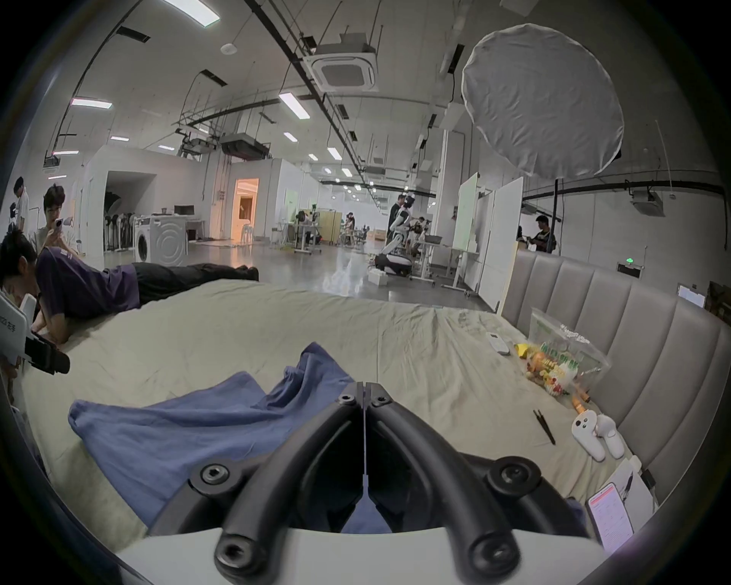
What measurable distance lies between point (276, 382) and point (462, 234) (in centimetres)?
402.4

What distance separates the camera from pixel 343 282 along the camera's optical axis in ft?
10.698

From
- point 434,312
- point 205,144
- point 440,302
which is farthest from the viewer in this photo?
point 205,144

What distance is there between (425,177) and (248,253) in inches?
237.71

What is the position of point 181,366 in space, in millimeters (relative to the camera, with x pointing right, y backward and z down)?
(-405, -342, 162)

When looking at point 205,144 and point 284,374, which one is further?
point 205,144

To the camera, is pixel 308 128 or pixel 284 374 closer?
pixel 284 374

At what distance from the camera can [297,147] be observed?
6413 millimetres

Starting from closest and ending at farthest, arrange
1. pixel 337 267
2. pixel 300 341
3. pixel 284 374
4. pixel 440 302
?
pixel 284 374, pixel 300 341, pixel 440 302, pixel 337 267

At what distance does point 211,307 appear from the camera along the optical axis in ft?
2.126

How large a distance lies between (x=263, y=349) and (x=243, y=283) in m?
0.629

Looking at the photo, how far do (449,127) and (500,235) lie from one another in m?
3.081

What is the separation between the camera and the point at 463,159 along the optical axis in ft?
16.068

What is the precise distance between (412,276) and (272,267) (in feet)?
8.503

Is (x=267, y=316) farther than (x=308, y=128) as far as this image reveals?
No

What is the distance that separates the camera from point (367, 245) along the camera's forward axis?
7.022 m

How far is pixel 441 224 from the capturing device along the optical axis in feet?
17.185

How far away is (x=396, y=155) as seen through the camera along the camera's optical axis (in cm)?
682.3

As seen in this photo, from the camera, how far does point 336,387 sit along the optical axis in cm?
39.7

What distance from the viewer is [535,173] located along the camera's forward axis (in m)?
0.785

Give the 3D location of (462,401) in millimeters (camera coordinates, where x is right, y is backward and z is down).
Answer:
(203, -392, 230)

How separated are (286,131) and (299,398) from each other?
27.621 ft

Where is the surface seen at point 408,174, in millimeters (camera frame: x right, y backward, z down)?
(1530, -6902, -4225)
